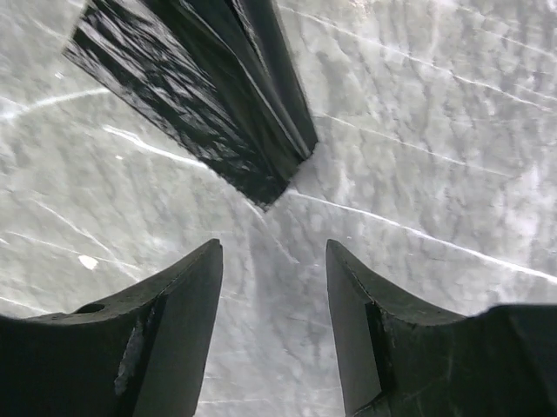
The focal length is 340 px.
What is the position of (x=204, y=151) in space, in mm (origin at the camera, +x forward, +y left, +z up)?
(168, 40, 27)

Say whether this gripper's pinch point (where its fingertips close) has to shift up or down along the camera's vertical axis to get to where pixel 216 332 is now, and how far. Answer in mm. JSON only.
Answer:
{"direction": "down", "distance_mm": 59}

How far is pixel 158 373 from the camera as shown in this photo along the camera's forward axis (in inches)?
3.06

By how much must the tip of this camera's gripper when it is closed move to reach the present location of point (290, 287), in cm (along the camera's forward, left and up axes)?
(4.5, -0.8, -2.7)

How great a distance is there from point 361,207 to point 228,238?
0.07 metres

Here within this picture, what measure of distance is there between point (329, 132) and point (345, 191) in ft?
0.10

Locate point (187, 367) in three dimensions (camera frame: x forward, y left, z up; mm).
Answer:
(99, 28, -47)

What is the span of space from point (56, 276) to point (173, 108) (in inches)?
5.09

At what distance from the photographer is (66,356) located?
5.0 cm

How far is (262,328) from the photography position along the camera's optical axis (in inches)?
8.13

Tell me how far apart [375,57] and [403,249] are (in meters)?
0.10

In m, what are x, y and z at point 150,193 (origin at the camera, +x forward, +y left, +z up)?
(0.178, 0.070, 0.007)

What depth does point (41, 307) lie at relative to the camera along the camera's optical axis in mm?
212

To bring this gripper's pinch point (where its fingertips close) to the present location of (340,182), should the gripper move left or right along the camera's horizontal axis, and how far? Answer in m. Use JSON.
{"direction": "right", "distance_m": 0.033}

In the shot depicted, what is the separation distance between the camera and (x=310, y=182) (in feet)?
0.56

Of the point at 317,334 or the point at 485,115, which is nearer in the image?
the point at 485,115

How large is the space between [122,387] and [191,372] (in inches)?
1.66

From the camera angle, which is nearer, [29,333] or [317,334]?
[29,333]

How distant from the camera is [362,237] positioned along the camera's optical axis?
0.18m

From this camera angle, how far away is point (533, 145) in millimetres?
156

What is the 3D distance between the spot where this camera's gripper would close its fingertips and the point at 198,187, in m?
0.06

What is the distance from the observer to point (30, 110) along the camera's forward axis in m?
0.17

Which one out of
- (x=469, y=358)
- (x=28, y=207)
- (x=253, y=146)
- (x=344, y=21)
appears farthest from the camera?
(x=28, y=207)

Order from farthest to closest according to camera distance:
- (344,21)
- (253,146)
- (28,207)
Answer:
1. (28,207)
2. (253,146)
3. (344,21)

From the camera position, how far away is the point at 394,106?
0.15 meters

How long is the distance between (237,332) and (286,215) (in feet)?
0.28

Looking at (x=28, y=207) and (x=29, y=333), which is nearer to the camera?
(x=29, y=333)
